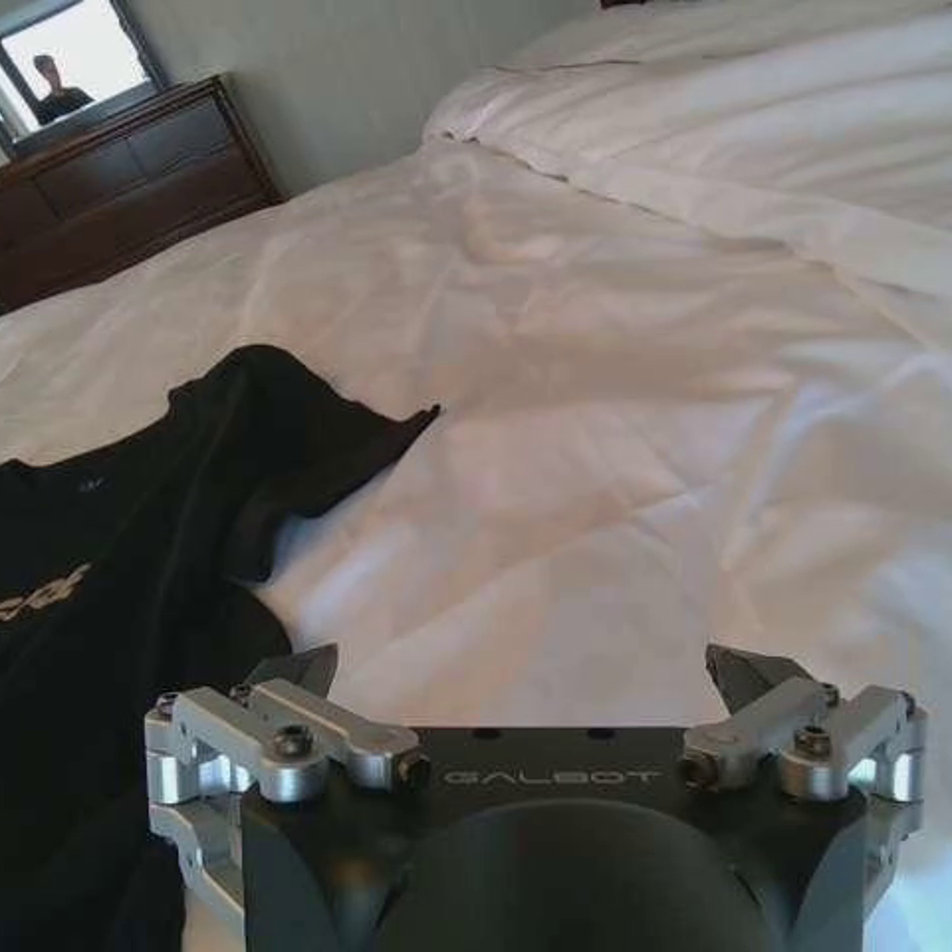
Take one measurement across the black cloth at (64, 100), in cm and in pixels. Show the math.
Physical size ≈ 20.4 cm
Edge pixels: (37, 114), (83, 91)
Size in pixels = √((83 − 37)² + (114 − 91)²) = 51 px
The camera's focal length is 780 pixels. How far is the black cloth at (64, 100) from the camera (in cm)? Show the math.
Depth = focal length × physical size / size in pixels = 780 × 20.4 / 51 = 312.0 cm
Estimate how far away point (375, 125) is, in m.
3.358
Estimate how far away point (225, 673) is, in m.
0.393
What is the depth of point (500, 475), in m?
0.427
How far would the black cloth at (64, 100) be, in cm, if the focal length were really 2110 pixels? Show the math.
Depth = focal length × physical size / size in pixels = 2110 × 20.4 / 51 = 844.0 cm
